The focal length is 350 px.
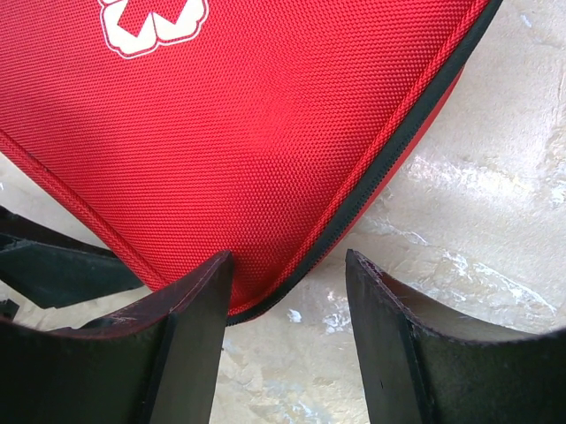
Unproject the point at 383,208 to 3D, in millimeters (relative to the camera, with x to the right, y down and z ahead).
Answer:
(61, -6, 229)

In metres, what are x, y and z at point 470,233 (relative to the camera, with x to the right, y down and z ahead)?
(0.112, 0.010, 0.216)

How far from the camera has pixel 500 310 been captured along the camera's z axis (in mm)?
212

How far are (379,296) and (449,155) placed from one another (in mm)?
157

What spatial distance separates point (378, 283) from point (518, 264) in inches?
6.04

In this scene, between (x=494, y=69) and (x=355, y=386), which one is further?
(x=355, y=386)

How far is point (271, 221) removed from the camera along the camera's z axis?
15.1cm

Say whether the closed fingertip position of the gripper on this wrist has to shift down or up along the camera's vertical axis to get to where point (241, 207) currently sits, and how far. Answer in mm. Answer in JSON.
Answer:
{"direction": "up", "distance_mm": 22}

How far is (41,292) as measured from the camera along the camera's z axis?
0.20 metres

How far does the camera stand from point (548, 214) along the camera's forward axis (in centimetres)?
20.4

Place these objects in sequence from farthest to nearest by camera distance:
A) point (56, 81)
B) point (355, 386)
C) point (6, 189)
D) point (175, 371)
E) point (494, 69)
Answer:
point (6, 189) → point (355, 386) → point (494, 69) → point (56, 81) → point (175, 371)

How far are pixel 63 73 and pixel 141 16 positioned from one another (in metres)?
0.05

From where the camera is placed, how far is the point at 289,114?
0.15m

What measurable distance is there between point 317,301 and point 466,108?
15.8cm

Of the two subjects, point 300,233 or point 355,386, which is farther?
point 355,386

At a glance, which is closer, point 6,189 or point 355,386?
point 355,386

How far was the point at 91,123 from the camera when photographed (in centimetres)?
16.9

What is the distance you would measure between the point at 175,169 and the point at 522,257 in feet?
0.67

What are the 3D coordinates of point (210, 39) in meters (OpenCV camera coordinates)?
(-0.035, -0.079, 0.153)

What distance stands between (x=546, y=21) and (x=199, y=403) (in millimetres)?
266

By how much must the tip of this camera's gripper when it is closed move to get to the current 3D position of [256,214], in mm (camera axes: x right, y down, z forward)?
(-13, -19, 3)

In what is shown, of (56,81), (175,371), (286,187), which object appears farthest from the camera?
(56,81)

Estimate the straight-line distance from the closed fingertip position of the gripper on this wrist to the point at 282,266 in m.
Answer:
0.006

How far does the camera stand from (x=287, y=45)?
0.15 m

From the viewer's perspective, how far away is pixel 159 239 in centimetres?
16.5

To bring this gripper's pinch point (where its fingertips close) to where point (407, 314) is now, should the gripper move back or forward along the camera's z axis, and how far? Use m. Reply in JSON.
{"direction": "back", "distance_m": 0.068}

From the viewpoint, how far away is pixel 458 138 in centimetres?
21.6
